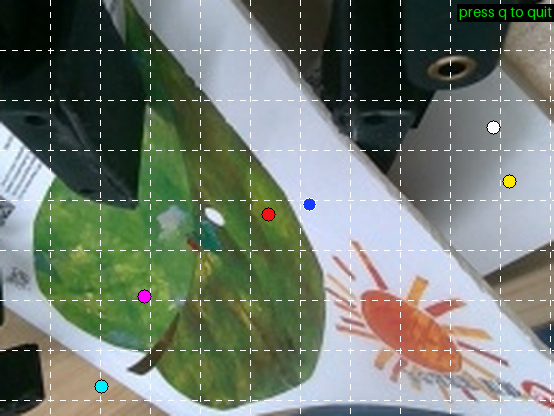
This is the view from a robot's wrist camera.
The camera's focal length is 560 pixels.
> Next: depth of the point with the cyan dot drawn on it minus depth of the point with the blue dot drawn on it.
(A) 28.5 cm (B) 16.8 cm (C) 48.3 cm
B
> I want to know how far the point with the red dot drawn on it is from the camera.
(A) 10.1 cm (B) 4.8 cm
A
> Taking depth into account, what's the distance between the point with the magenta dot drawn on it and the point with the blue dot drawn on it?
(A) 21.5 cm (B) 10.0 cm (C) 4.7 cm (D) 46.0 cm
B
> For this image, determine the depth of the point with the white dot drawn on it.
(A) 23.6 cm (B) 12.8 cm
B
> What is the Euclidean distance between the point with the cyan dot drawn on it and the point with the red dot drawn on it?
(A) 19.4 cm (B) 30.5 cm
A
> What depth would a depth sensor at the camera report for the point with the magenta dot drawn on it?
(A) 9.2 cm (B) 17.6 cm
B
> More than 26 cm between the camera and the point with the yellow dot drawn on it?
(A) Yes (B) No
B
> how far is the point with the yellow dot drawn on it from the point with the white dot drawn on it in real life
1.6 cm
